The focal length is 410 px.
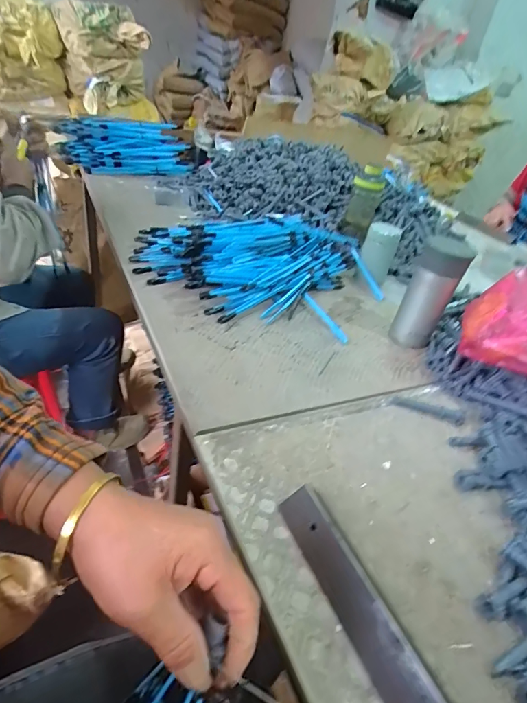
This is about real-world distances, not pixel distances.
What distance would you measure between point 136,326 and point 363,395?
1213mm

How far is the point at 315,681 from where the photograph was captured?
0.955 ft

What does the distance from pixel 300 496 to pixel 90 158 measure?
3.561ft

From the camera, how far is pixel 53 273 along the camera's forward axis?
1.037 m

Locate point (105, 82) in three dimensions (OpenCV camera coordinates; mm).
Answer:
(-708, -1203, 1858)

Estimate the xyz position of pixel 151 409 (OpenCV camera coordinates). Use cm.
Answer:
(-34.7, 17.9, 128.3)

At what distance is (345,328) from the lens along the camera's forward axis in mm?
698

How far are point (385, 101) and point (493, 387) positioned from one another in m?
2.417

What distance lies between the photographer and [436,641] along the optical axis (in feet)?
1.081

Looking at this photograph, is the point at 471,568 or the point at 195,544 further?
the point at 471,568

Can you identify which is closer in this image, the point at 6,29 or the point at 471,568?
the point at 471,568

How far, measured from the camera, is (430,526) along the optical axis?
0.412 m

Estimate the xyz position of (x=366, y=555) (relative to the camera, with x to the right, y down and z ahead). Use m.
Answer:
(0.094, 0.186, 0.378)

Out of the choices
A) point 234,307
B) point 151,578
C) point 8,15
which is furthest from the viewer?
point 8,15

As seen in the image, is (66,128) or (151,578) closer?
(151,578)

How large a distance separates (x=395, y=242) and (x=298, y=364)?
39.8cm

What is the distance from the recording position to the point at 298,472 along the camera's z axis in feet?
1.432

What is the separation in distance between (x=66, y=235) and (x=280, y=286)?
3.454ft

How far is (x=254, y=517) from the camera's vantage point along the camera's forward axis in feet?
1.270

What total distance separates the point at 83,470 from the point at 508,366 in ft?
1.857

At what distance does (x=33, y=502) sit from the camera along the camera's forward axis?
0.757 feet

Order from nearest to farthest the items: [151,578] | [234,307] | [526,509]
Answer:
[151,578] → [526,509] → [234,307]

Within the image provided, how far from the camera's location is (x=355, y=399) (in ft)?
1.810
